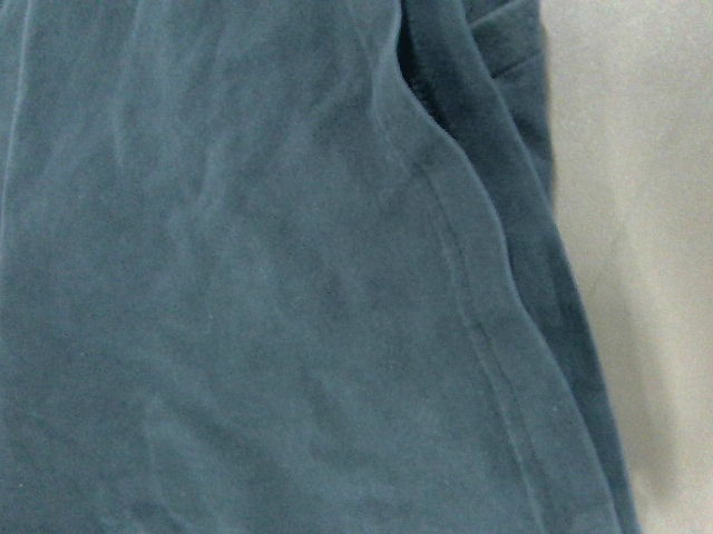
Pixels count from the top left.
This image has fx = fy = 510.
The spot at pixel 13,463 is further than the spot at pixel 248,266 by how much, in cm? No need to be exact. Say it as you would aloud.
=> six centimetres
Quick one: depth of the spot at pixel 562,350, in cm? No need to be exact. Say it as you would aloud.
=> fourteen centimetres
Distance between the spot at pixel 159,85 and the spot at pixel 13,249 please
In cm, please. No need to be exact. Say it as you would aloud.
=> eleven centimetres
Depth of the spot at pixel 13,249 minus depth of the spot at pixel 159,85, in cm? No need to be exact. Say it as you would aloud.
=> four centimetres
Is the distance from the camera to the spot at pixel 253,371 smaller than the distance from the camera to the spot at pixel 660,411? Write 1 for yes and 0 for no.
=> 0
